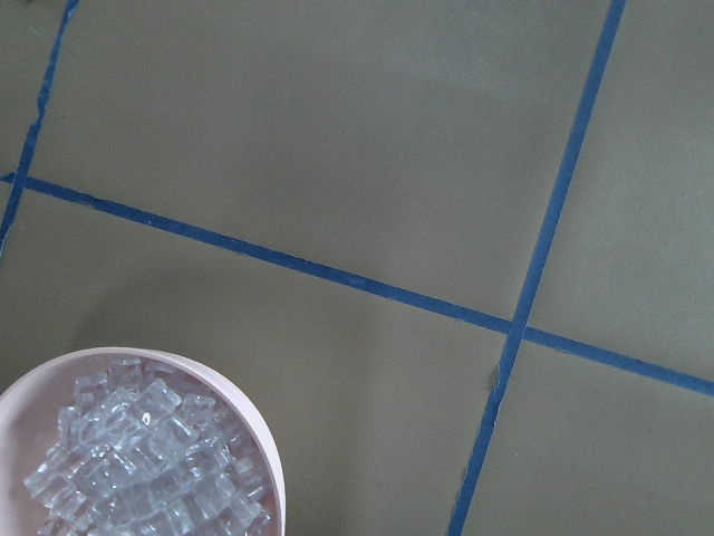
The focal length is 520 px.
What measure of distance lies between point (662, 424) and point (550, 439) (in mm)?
79

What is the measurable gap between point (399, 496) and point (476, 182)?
24.0cm

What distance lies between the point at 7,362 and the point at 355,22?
0.38 metres

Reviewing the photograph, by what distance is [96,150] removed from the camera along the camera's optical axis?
16.01 inches

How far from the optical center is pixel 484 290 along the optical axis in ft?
1.25

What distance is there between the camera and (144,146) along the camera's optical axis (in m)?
0.40

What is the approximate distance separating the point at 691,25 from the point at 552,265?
19.8cm

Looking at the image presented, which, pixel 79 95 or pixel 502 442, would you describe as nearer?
pixel 502 442

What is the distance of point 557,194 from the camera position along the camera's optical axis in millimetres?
376

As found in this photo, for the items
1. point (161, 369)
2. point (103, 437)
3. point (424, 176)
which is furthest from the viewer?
point (424, 176)

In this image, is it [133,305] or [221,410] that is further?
[133,305]

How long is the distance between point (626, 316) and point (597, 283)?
0.103 feet

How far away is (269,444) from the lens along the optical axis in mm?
317

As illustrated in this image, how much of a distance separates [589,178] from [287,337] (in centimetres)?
25.2

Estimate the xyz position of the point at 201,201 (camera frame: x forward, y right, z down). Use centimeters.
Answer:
(39.9, -12.1, -5.0)

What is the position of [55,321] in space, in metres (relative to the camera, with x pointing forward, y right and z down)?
(0.409, -0.241, 0.044)

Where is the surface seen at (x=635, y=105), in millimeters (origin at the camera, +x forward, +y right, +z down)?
(372, 200, -116)

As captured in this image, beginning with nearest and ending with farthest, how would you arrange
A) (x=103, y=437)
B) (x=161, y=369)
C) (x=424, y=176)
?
(x=103, y=437) → (x=161, y=369) → (x=424, y=176)

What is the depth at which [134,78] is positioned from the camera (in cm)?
40.4

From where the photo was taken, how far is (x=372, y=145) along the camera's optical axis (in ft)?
1.27

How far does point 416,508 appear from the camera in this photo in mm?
383

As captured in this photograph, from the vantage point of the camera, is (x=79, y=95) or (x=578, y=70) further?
(x=79, y=95)

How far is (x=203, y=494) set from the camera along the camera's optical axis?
33.1 cm
